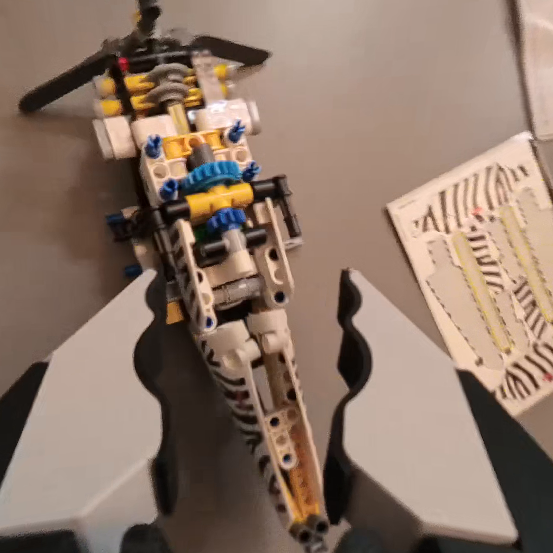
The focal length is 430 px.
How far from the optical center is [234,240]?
0.488 ft

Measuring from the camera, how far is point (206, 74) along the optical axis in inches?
6.73

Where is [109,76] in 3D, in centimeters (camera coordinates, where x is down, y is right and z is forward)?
(-7.7, -6.6, 16.9)

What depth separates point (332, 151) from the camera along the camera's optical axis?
0.231 m

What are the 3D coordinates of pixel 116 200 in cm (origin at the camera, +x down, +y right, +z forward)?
(-3.5, -7.7, 20.0)

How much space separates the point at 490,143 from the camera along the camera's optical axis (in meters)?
0.256

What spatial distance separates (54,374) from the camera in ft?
0.275

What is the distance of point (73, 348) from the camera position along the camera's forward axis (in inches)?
3.61

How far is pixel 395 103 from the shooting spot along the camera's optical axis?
9.51 inches

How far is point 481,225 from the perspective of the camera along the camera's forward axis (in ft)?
0.828

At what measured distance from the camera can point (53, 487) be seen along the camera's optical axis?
6.2 cm
